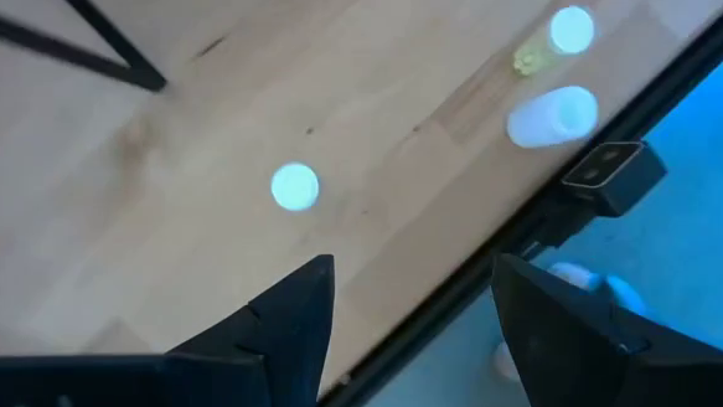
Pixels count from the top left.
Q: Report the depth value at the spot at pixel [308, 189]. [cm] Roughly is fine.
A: Around 23 cm
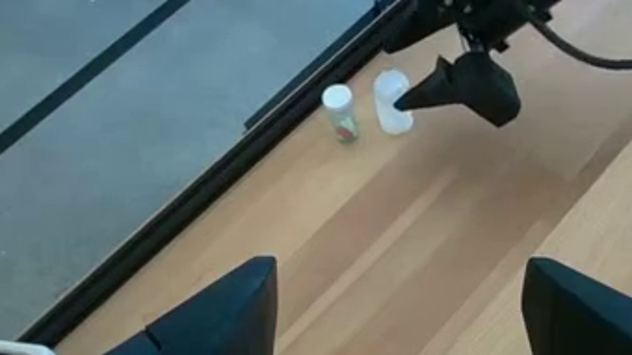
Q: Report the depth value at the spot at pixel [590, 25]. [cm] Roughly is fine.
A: Around 61 cm
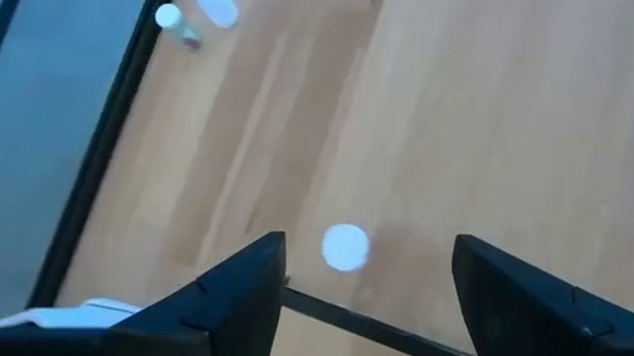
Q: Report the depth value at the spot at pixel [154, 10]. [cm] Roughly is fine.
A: Around 50 cm
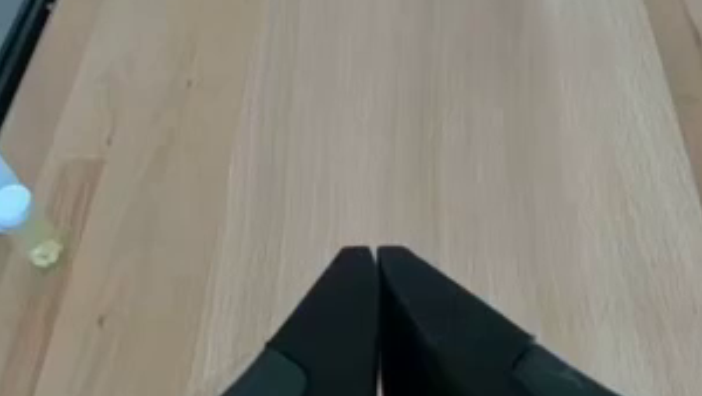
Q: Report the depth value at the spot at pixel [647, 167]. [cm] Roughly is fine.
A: Around 32 cm
